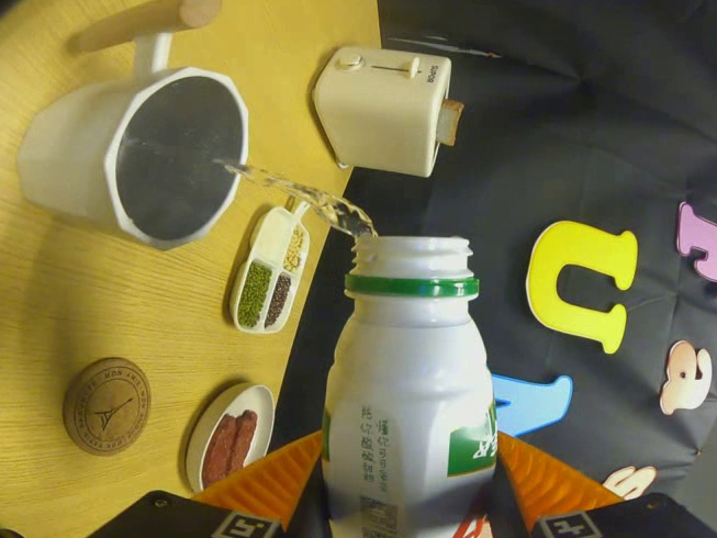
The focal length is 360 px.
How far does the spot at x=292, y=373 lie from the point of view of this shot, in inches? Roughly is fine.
Depth: 28 in.
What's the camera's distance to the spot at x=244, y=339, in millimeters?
About 456 mm.
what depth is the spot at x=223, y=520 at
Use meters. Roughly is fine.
0.06 m from the camera.
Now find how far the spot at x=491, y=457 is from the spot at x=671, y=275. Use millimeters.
That's roughly 845 mm.
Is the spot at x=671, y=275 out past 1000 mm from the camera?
no
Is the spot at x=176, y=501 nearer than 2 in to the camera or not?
no
